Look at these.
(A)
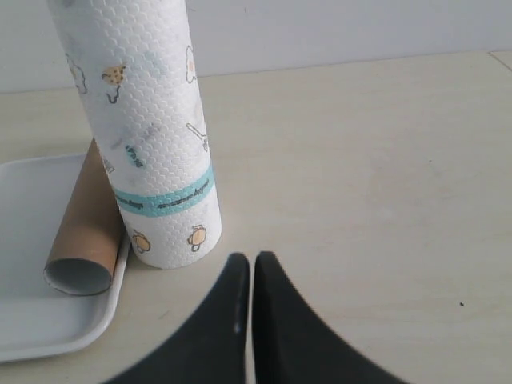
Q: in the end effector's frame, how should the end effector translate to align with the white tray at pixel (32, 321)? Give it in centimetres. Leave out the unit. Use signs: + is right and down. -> [-17.2, 14.5]
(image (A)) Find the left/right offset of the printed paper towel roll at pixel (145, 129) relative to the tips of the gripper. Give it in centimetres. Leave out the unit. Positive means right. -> -7.0
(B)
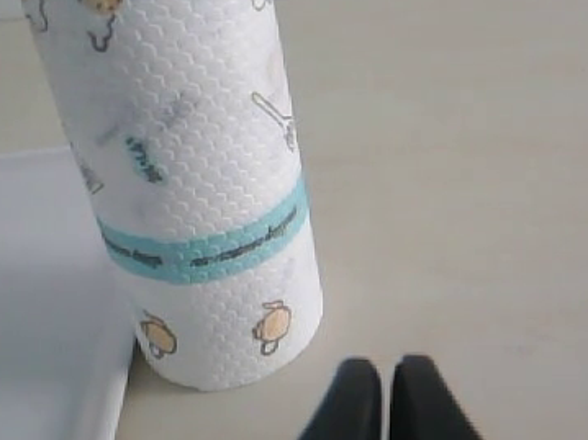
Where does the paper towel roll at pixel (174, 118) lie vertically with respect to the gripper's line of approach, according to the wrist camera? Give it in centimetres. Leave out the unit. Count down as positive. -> -0.5
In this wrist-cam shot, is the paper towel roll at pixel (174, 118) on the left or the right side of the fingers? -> left
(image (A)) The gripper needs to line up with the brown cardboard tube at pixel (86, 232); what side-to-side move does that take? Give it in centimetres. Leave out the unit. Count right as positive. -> -13.3
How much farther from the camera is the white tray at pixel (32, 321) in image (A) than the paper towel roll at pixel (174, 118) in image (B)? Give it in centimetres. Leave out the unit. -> 4.9
